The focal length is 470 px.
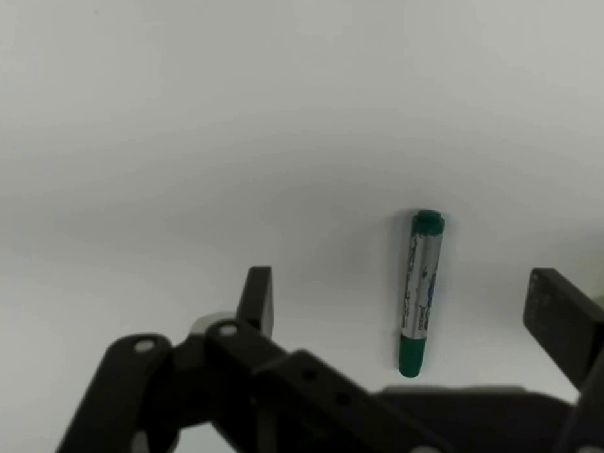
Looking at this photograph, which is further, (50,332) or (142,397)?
(50,332)

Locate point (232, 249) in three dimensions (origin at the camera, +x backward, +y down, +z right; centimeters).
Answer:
(-32.0, 1.6, -4.7)

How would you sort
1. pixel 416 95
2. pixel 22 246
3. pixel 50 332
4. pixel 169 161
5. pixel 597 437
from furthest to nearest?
pixel 50 332
pixel 22 246
pixel 169 161
pixel 416 95
pixel 597 437

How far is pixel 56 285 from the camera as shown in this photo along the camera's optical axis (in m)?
0.34

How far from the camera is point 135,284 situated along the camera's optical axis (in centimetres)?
33.4

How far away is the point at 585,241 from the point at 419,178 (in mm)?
117

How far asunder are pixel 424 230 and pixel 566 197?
9.3 centimetres

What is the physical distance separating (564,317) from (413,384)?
0.757ft

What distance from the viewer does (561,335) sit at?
136 millimetres

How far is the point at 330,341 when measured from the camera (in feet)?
1.11

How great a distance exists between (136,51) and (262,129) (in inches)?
3.37

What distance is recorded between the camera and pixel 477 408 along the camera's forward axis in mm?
91

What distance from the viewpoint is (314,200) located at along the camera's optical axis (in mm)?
305

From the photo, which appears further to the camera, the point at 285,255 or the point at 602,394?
the point at 285,255

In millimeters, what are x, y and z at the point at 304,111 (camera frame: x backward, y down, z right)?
(-288, -70, 2)

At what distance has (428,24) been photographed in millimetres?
268

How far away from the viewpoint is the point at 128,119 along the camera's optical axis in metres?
0.30

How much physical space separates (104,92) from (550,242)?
0.974ft

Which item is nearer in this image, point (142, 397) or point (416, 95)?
point (142, 397)

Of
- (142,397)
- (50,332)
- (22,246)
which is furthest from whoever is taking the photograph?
(50,332)

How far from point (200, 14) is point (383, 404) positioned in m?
0.26

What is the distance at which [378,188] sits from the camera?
0.30 meters

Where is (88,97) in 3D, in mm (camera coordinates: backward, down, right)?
(-293, -79, -130)
